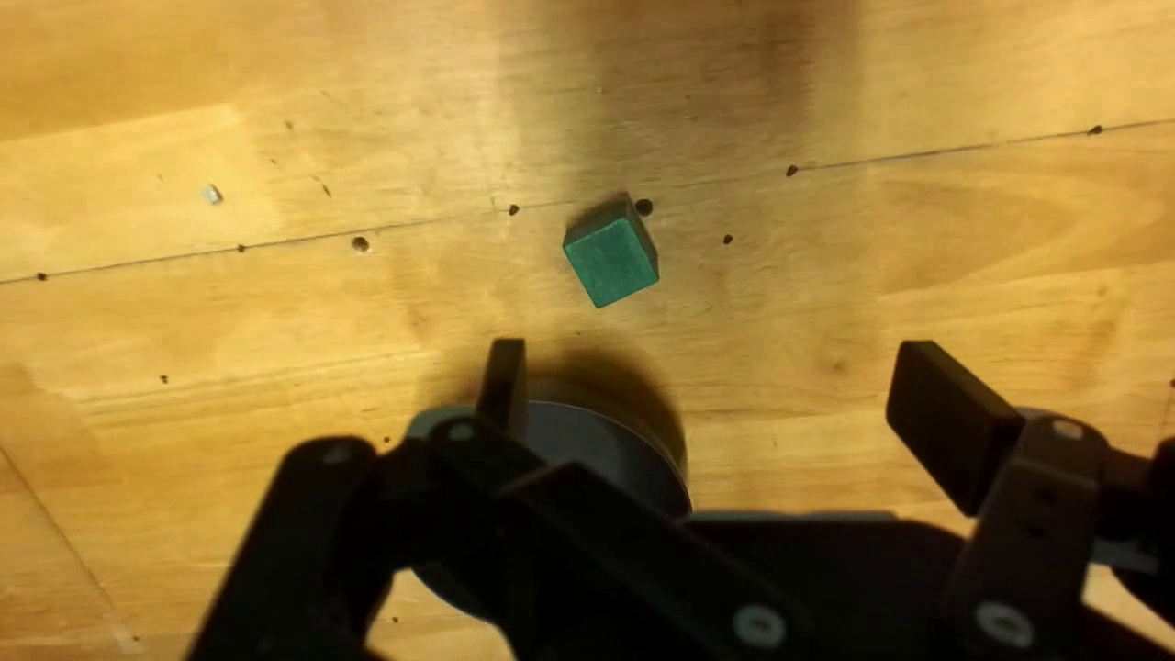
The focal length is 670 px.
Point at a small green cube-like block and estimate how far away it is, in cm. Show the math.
Location: (609, 249)
Endpoints: (575, 270), (648, 234)
Size in pixels = √((648 − 575)² + (270 − 234)²) = 81 px
True size ≈ 4.0 cm
Depth = focal length × true size ÷ size in pixels = 670 × 4.0 ÷ 81 = 33.1 cm
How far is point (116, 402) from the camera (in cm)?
43.0
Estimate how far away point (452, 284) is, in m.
0.379
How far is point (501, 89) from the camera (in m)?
0.334
